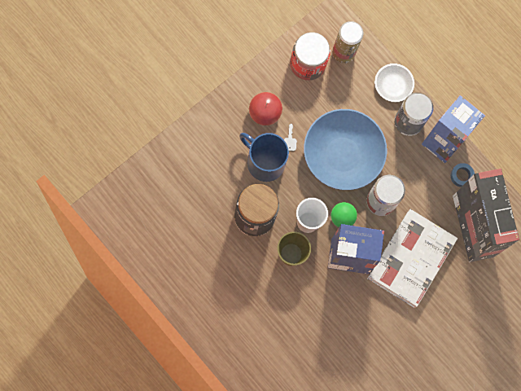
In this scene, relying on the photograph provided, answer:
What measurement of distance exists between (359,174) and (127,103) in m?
1.177

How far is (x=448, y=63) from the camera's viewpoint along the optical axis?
148.87 inches

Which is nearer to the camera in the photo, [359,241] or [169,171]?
[359,241]

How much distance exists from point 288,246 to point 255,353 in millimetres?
244

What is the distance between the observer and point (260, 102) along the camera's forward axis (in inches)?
105.69

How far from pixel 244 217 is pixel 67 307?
1.160 m

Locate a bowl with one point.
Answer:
(394, 82)

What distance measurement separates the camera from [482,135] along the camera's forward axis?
3.739 m

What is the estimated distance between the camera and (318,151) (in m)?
2.728

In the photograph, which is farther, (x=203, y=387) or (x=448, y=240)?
(x=448, y=240)

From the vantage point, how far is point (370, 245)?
2.521 metres

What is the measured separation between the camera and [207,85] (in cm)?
372.2

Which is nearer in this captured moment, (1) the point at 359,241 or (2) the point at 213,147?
(1) the point at 359,241

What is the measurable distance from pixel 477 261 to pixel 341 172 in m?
0.355

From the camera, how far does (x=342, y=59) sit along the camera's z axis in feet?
9.053

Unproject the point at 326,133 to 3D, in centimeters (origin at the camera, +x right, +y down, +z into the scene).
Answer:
(14.7, -13.6, 273.5)

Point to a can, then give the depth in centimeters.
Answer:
(385, 195), 259.9 centimeters

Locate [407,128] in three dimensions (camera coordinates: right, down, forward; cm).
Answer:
(32.2, -14.7, 270.2)

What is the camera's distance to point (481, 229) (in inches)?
100.52
